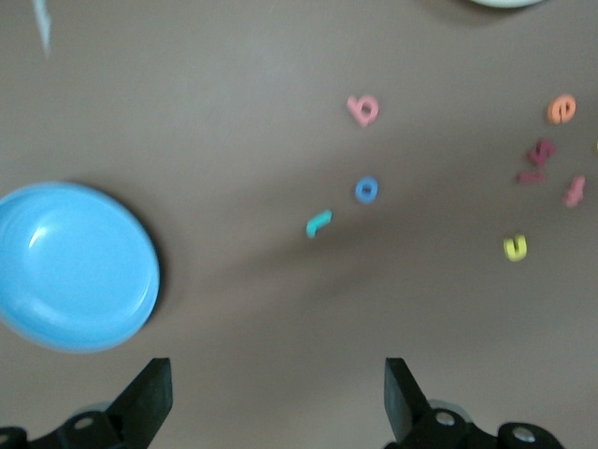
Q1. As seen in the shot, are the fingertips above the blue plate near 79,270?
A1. No

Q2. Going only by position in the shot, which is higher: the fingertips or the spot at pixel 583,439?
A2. The fingertips

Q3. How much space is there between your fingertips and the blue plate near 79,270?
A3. About 361 mm

